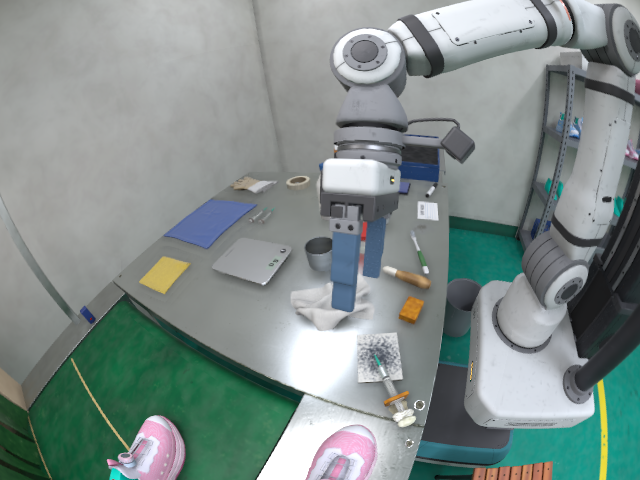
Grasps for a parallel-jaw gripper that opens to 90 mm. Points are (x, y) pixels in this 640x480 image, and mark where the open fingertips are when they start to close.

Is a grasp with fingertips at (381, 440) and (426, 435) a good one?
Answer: No

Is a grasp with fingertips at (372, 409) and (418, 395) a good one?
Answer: Yes

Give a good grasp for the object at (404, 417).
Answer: [[389, 431], [411, 390]]

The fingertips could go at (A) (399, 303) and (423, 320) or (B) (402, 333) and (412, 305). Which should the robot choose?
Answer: A

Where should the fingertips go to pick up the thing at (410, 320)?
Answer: [[399, 307], [423, 316]]

